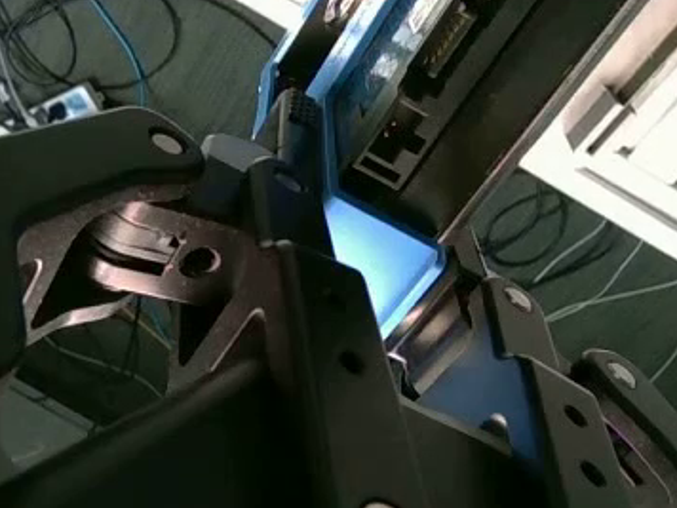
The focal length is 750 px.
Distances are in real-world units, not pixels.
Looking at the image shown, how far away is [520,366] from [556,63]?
5.2 cm

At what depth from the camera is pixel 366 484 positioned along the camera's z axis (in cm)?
7.2

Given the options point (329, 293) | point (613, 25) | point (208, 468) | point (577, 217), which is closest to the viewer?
point (208, 468)

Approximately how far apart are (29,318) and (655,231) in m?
0.444

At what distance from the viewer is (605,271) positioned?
57.63 inches

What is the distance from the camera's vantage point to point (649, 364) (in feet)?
5.133

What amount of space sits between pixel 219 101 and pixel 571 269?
730 mm

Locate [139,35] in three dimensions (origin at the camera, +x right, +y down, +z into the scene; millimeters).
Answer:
(-349, -385, 1278)

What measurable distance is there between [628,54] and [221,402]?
392 mm

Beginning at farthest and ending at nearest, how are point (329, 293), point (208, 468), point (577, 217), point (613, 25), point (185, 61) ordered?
point (577, 217) → point (185, 61) → point (613, 25) → point (329, 293) → point (208, 468)

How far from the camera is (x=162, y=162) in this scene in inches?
4.17

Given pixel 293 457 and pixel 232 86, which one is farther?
pixel 232 86

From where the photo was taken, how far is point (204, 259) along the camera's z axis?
0.117 metres

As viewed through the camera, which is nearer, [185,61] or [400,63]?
[400,63]

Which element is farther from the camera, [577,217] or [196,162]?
[577,217]

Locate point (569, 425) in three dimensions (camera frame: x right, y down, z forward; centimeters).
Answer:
(2.9, 2.2, 10.0)

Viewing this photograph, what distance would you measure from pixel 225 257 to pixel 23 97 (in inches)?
55.15

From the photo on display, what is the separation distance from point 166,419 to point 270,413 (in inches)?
0.50

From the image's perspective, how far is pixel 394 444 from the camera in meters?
0.079

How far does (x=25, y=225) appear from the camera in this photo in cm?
8.2

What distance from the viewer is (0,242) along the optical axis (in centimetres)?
7.7

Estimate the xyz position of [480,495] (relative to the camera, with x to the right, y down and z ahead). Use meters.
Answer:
(0.016, 0.028, 0.089)

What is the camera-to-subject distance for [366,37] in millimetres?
159
